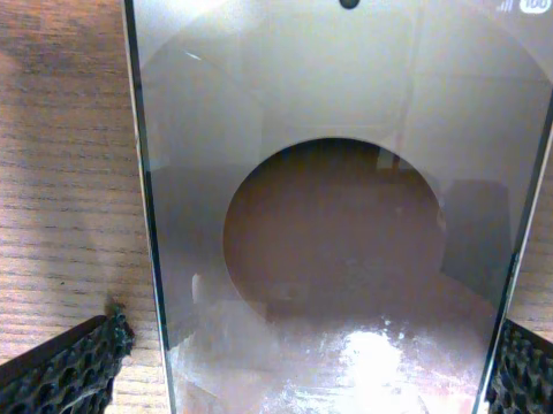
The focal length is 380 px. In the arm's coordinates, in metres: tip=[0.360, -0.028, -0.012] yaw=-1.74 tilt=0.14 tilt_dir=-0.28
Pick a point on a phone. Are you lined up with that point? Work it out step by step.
Phone: at (345, 231)
Spot straight below the gripper: (297, 339)
Offset right in the image ~ 0.009 m
Offset up in the image ~ 0.034 m
Image right, in the arm's axes = (cos(yaw), sin(yaw)) = (cos(-1.74), sin(-1.74)) = (-0.168, -0.986)
Image up, in the arm's axes = (-sin(yaw), cos(yaw)) = (0.986, -0.168)
Move = offset right * image right + offset up * image up = 0.009 * (-0.168, -0.986) + 0.034 * (0.986, -0.168) = (0.032, -0.015) m
Goal = tip + move = (0.360, -0.028) + (0.032, -0.015) = (0.392, -0.043) m
Distance to move = sqrt(0.032**2 + (-0.015)**2) = 0.035 m
Lined up (within 0.02 m)? 0.035 >= 0.02, so no
